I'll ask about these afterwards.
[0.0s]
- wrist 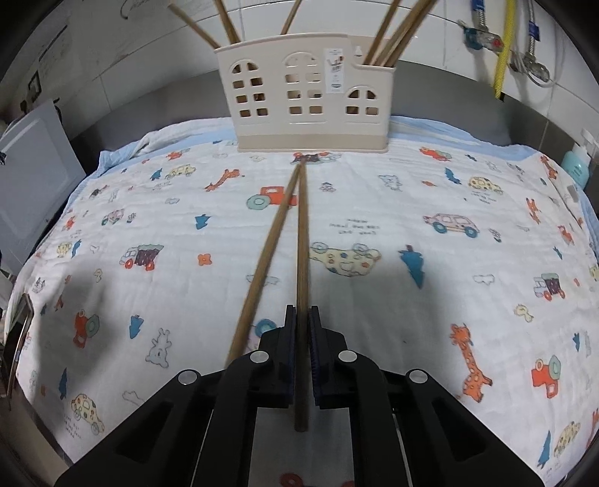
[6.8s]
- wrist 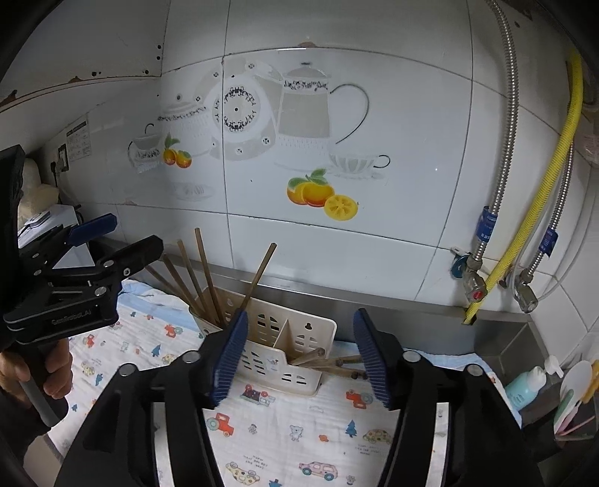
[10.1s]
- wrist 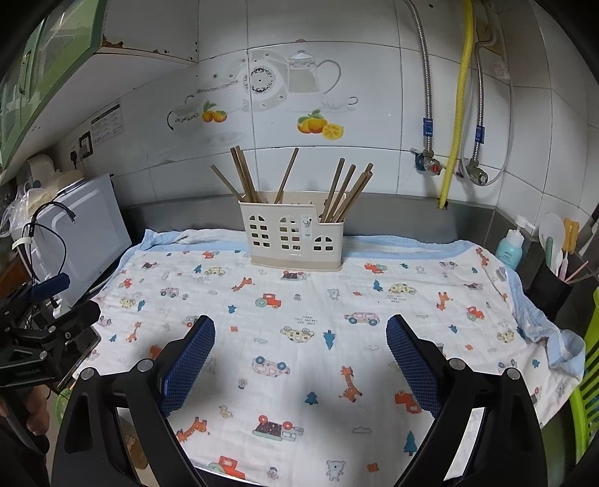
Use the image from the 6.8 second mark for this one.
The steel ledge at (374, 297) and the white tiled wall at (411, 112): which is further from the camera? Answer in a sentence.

Between the steel ledge at (374, 297) and the white tiled wall at (411, 112), the more distant from the lens is the steel ledge.

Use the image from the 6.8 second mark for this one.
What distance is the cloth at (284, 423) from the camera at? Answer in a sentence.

From where the picture was taken, the cloth at (284, 423) is about 11.1 in away.

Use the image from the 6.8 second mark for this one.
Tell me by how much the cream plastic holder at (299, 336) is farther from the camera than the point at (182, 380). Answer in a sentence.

The difference in camera distance, the cream plastic holder at (299, 336) minus the point at (182, 380), is 10.0 in.

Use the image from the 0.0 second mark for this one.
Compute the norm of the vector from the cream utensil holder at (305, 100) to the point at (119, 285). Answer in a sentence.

The straight-line distance between the cream utensil holder at (305, 100) and the point at (119, 285) is 10.1 in.

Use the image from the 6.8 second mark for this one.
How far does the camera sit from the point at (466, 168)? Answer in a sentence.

From where the picture was taken, the point at (466, 168) is about 9.1 in away.

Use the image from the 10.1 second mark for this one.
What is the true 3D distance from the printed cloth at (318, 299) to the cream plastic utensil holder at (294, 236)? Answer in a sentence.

From the printed cloth at (318, 299) to the cream plastic utensil holder at (294, 236) it is 4.9 in.

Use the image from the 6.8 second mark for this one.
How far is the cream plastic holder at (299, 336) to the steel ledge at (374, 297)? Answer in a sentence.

A straight line from the cream plastic holder at (299, 336) to the steel ledge at (374, 297) would be 5.6 in long.

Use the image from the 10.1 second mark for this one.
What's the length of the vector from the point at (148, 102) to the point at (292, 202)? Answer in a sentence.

The distance separating the point at (148, 102) and the point at (292, 202) is roughly 19.4 in.

